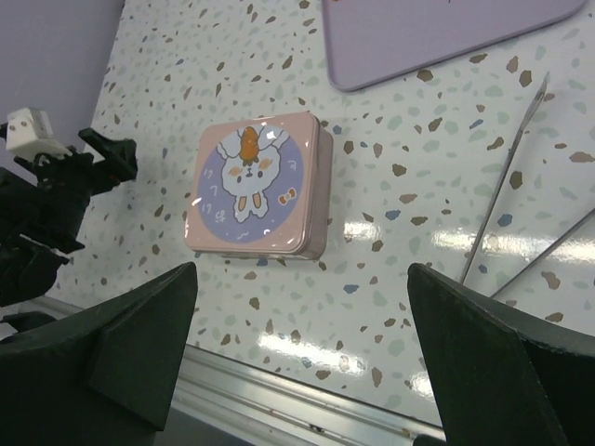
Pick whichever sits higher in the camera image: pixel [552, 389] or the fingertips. The fingertips.
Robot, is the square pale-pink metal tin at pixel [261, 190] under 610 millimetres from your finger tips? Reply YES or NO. YES.
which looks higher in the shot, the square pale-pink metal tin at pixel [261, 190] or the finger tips The square pale-pink metal tin at pixel [261, 190].
